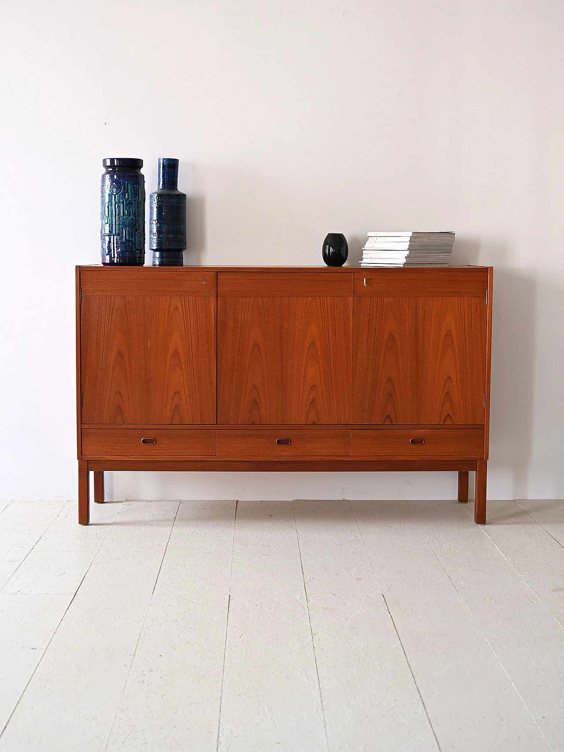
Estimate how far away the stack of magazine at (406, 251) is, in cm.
279.1
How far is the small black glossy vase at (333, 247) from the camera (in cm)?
286.9
